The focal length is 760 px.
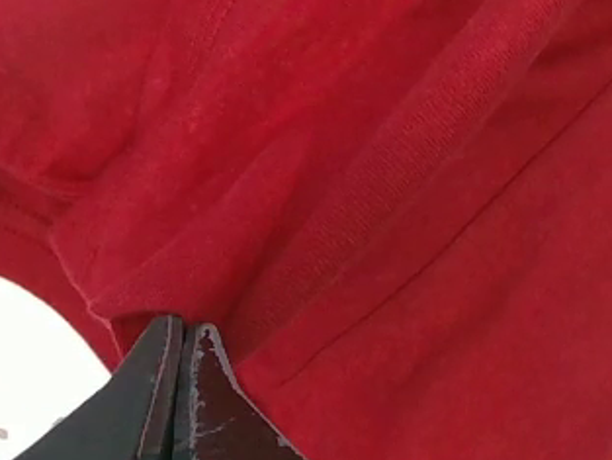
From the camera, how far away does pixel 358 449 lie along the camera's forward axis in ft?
0.798

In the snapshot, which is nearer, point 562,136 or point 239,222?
point 239,222

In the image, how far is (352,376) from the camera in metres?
0.237

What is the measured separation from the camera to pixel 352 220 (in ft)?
0.610

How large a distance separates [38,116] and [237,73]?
57mm

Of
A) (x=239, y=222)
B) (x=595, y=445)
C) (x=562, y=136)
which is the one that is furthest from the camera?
(x=595, y=445)

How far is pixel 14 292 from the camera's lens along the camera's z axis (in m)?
0.239

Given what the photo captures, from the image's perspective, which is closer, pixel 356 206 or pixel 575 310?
pixel 356 206

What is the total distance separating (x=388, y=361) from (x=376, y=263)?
3.3 centimetres

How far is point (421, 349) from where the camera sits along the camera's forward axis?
235mm

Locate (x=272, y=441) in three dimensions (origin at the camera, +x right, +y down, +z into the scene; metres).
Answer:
(-0.004, 0.024, 0.088)

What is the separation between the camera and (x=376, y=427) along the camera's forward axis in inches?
9.52

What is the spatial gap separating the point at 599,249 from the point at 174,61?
0.132m

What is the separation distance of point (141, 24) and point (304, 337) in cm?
10.2

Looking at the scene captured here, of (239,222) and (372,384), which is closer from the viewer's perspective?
(239,222)

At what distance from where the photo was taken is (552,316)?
9.18 inches

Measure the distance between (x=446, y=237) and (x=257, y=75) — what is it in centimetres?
7.5

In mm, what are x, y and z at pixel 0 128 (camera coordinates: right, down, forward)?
(-84, -28, 201)

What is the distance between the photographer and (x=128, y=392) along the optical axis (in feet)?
0.334

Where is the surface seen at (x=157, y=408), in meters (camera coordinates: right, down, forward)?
(-0.019, 0.023, 0.097)

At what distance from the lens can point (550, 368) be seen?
0.236 meters

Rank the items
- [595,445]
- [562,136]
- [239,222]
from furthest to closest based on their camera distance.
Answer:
[595,445]
[562,136]
[239,222]

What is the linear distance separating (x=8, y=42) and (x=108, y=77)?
0.028m
